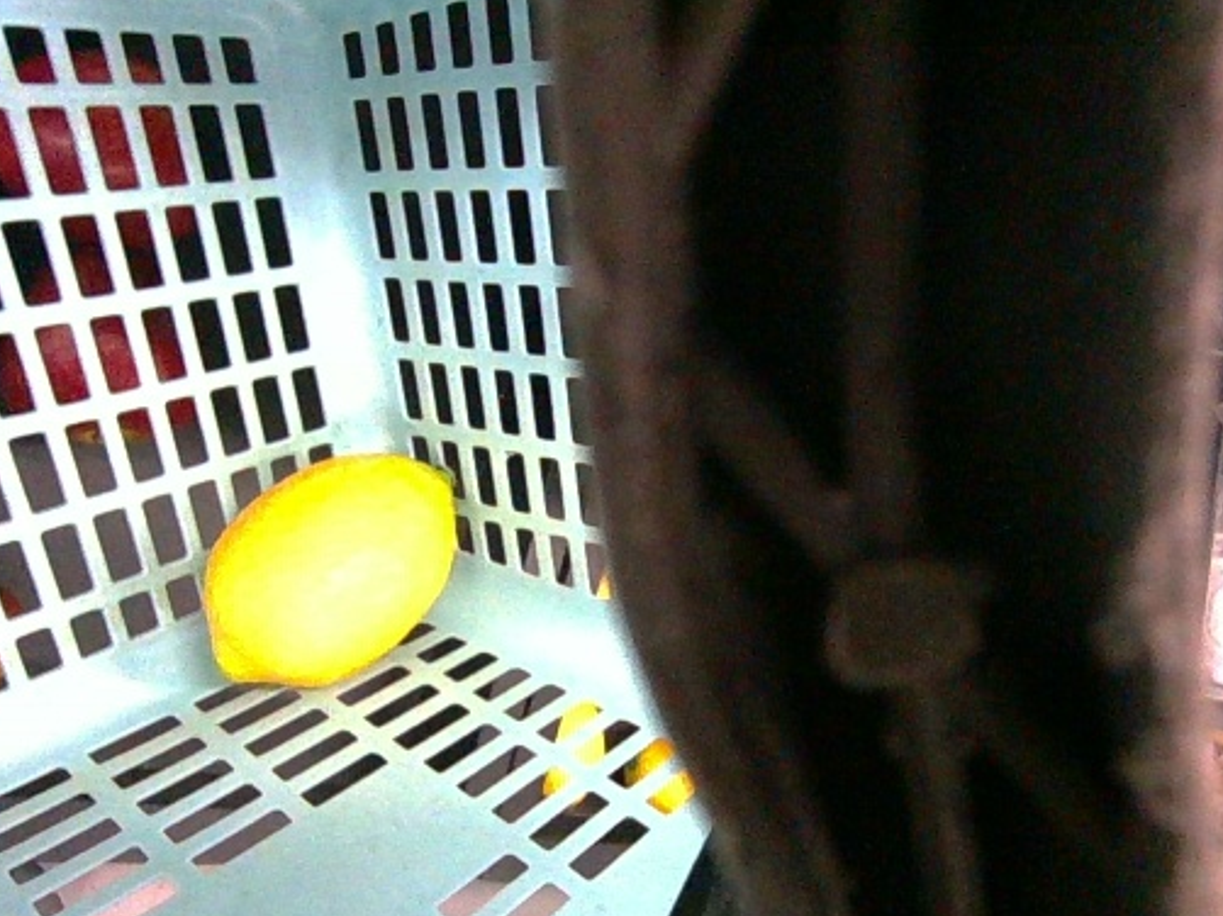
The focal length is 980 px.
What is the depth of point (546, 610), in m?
0.315
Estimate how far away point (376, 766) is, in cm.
26.5
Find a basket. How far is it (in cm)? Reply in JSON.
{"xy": [261, 179], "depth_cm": 28.3}
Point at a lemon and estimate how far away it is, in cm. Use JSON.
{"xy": [320, 576], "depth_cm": 28.4}
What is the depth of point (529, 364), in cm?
28.2
